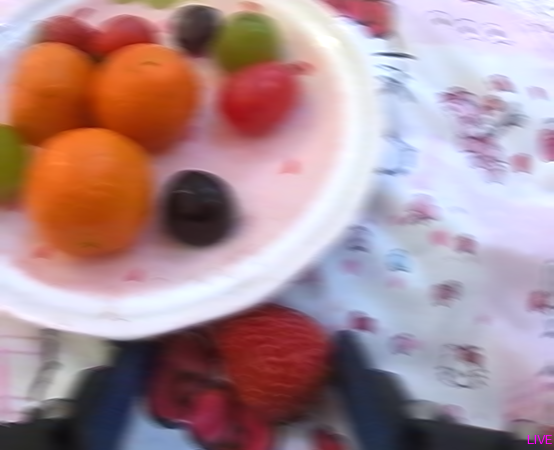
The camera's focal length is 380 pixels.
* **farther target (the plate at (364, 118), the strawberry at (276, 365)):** the plate
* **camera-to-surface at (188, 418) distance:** 4.1 inches
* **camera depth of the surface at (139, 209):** 4.4 inches
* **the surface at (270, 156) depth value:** 6.0 inches
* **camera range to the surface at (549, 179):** 6.4 inches
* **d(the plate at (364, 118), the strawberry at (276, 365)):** 3.8 inches
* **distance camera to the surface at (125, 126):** 4.9 inches
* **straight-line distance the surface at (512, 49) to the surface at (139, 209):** 9.2 inches
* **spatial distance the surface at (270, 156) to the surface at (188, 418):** 4.1 inches
